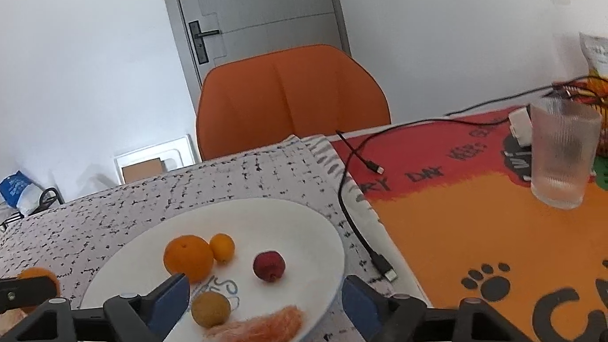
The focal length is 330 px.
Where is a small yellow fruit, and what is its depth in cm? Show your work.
Pixel: (222, 247)
Edges: (217, 233), (228, 262)
Apparent size = √((228 - 217)² + (262 - 233)²) = 31 px
Actual size ≈ 2.7 cm
Distance = focal length · actual size / apparent size = 330 · 2.7 / 31 = 28.7 cm
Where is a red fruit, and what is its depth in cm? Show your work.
Pixel: (269, 266)
Edges: (252, 267), (285, 267)
Apparent size = 285 - 252 = 33 px
Actual size ≈ 2.5 cm
Distance = focal length · actual size / apparent size = 330 · 2.5 / 33 = 25.0 cm
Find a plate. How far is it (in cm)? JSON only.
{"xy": [290, 227], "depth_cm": 27.4}
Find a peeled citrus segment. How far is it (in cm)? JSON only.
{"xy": [254, 335], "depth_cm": 17.8}
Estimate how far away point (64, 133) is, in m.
1.655
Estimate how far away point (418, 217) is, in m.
0.297
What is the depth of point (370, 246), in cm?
25.9
